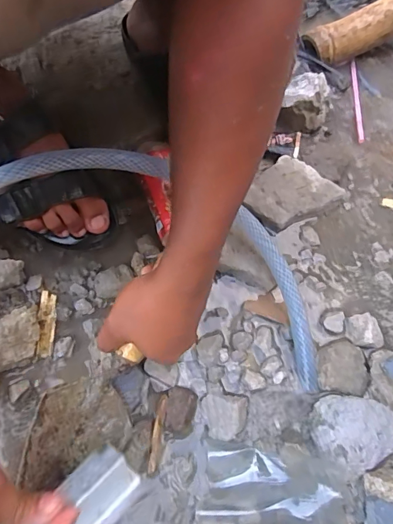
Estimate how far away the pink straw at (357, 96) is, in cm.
63.4
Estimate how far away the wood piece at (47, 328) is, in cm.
44.2
